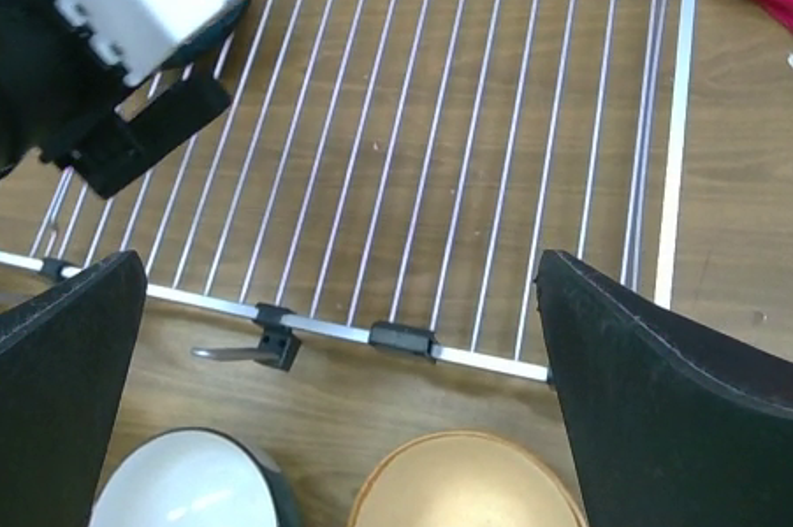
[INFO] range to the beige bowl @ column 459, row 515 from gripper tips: 27.2 cm
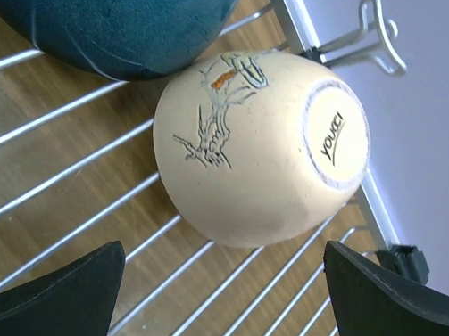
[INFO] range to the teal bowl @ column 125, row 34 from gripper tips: 9.4 cm
